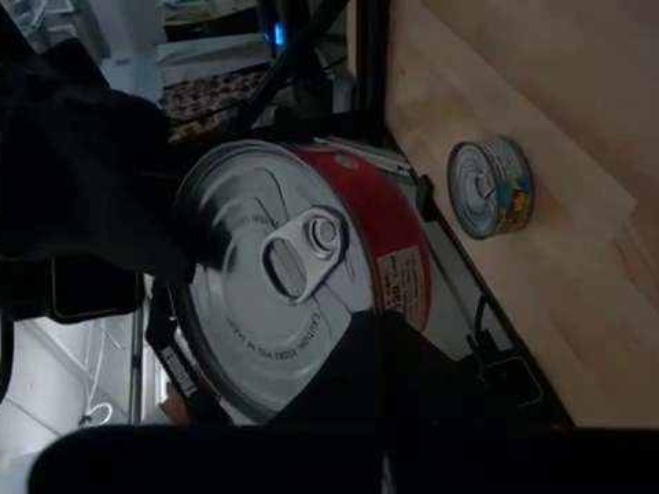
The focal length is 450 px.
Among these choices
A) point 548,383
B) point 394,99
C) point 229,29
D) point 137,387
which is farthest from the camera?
point 229,29

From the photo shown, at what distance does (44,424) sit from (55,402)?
0.179 meters

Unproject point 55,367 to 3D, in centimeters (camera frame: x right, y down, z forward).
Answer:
(-223.2, 98.0, 361.4)

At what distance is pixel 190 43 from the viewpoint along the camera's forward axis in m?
3.990

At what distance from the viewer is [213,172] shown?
0.154m

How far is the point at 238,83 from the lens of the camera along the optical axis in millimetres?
3626

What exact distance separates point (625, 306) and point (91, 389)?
4308 mm

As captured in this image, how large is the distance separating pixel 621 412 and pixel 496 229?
0.511 feet

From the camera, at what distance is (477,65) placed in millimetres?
387

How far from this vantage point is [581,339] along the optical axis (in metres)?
0.330

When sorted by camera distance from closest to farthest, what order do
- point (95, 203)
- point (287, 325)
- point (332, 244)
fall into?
point (332, 244), point (287, 325), point (95, 203)

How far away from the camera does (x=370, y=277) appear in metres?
0.115

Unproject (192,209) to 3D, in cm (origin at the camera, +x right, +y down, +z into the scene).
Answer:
(-5.0, -1.4, 16.4)

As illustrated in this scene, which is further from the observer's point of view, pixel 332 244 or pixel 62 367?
pixel 62 367

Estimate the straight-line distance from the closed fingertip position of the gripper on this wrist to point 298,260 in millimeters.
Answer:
34

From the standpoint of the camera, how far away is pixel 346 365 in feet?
0.238

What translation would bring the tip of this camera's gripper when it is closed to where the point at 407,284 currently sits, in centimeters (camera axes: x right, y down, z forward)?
(1.1, -0.8, 1.6)

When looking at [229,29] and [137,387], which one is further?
[229,29]

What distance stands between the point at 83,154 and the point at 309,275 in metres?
0.099

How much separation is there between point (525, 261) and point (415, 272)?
289mm

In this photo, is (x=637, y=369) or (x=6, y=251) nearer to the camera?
(x=6, y=251)

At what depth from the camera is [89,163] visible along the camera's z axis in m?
0.161

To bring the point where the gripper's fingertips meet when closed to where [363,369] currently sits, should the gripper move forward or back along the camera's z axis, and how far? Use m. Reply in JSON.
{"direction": "back", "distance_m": 0.038}

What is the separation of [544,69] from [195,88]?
3720 mm

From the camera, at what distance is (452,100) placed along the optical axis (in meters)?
0.446

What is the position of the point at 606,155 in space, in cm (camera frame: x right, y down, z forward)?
(16.9, -5.6, 26.9)

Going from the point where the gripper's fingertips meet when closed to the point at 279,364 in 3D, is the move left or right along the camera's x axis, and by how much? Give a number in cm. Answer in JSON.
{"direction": "left", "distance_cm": 2.8}
